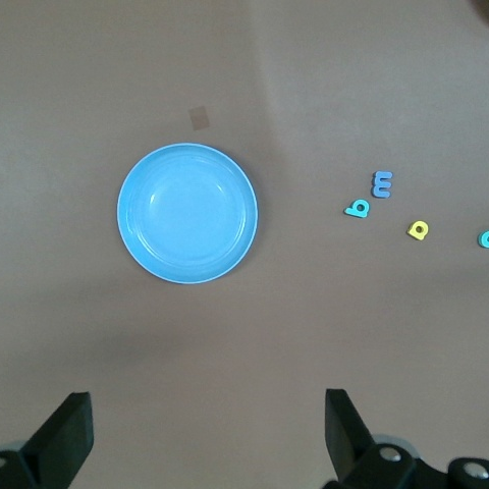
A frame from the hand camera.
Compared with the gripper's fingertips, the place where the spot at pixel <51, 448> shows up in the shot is lower.
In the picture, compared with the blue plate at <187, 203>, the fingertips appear lower.
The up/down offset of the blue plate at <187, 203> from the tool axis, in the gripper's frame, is 9.2 centimeters up.
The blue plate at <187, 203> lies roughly 43.1 centimeters from the fingertips.
